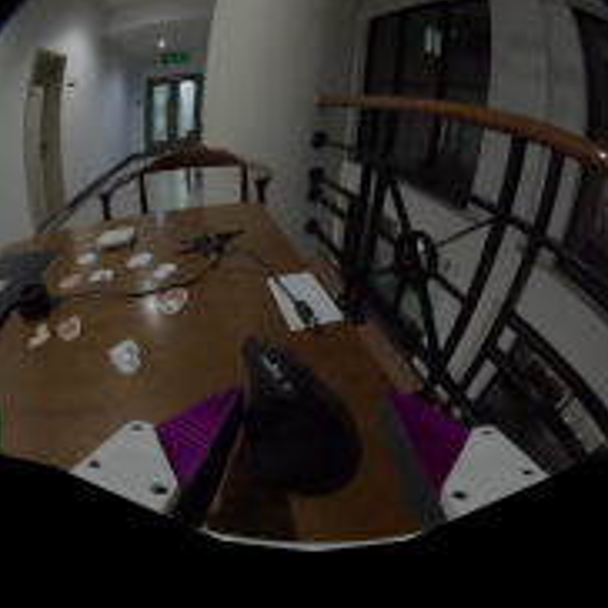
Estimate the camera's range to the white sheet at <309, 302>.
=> 13 in
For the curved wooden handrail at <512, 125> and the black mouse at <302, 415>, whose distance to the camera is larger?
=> the curved wooden handrail
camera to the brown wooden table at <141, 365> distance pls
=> 9 in
